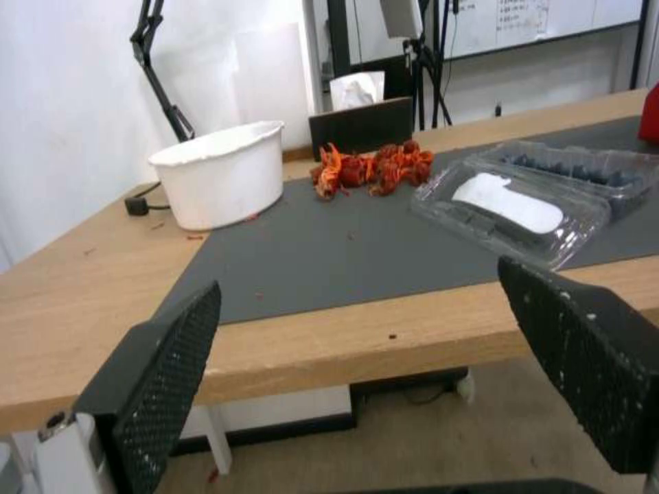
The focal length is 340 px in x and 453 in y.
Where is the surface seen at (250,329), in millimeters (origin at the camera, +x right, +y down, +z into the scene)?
(-71, 54, 303)

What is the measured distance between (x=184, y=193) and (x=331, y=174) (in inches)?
8.82

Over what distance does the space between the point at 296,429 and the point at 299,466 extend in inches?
4.13

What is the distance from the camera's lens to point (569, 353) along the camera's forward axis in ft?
0.28

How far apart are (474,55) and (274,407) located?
232.3 cm

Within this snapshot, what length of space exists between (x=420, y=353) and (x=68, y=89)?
37.27 inches

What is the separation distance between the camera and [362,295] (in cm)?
31.4

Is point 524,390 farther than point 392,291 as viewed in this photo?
Yes

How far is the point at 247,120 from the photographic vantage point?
81.6 cm

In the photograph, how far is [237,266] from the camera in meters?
0.40

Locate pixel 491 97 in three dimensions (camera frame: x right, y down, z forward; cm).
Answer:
(135.0, -95.3, 277.3)

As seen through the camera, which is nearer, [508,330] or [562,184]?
[508,330]

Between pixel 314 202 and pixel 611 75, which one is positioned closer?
pixel 314 202

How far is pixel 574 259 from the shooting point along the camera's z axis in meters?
0.30

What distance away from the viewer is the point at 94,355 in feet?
1.02

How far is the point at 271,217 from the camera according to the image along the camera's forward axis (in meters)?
0.52

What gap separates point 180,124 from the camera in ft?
2.34

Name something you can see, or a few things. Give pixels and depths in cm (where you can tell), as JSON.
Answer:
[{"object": "round white bowl", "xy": [223, 171], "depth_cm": 48.0}, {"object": "clear takeout container", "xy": [583, 169]}]
